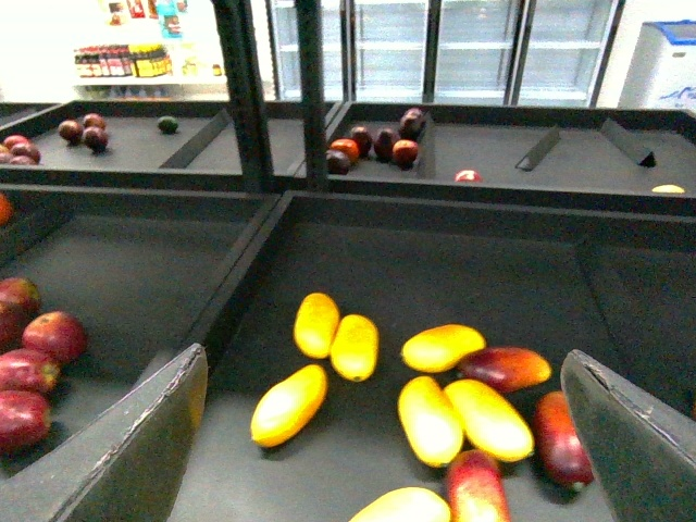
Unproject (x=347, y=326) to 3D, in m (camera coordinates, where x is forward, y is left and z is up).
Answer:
(0.656, 0.001, -0.092)

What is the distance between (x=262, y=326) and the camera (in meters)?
0.718

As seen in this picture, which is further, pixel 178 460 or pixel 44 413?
pixel 44 413

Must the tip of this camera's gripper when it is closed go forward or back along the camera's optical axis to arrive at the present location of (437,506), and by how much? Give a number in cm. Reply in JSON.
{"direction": "forward", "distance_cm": 31.8}

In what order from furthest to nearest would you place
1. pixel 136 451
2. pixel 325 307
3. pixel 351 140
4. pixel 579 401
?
pixel 351 140
pixel 325 307
pixel 579 401
pixel 136 451

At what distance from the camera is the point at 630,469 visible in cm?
7.9

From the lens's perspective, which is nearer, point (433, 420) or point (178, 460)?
point (178, 460)

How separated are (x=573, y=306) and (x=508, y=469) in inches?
14.12

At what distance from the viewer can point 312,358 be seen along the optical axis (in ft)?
2.157

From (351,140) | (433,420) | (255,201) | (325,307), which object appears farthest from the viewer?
(351,140)

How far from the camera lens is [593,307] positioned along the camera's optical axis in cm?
74.1

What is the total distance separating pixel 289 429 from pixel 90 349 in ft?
1.222

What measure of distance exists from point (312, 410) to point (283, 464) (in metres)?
0.073

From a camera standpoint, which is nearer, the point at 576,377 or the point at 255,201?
the point at 576,377

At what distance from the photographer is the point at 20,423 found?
0.514 meters

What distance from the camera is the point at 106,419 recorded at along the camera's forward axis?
0.073 metres

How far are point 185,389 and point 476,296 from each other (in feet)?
2.406

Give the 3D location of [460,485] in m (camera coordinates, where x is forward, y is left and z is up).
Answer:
(0.441, -0.115, -0.225)

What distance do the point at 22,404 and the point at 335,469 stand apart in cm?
39.2

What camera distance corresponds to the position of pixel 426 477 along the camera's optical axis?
0.495 meters

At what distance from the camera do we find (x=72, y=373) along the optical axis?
634 millimetres

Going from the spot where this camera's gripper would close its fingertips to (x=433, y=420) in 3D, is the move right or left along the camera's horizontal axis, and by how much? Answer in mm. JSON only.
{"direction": "right", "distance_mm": 91}

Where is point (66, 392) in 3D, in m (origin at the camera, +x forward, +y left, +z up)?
(0.603, 0.395, -0.177)

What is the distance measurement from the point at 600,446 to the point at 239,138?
907 mm

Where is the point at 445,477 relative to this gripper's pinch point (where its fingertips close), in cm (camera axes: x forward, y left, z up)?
(38.3, -10.2, -21.6)

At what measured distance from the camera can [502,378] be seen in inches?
21.91

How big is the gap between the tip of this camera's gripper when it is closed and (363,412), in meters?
0.505
